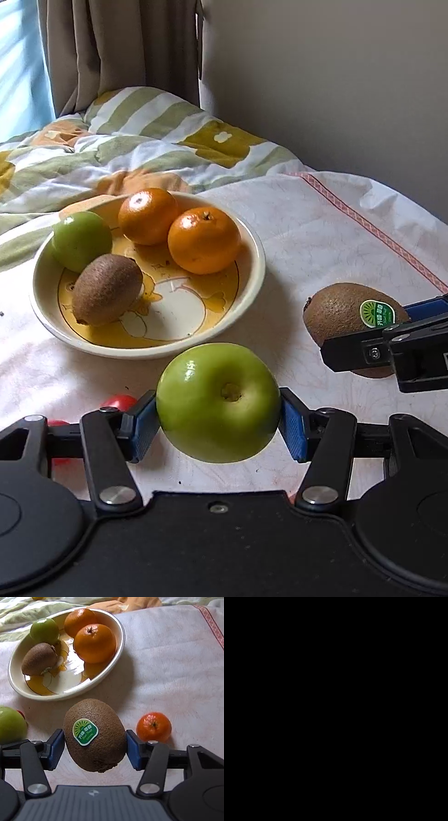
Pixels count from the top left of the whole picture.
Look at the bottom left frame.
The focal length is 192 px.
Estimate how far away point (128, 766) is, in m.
0.200
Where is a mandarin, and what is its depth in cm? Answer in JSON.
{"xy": [153, 727], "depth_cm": 18.8}
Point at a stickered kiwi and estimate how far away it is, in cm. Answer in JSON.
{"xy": [94, 734], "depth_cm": 12.1}
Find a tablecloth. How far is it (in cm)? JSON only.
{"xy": [179, 664], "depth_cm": 25.7}
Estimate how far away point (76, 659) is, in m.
0.306
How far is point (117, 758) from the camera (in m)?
0.120
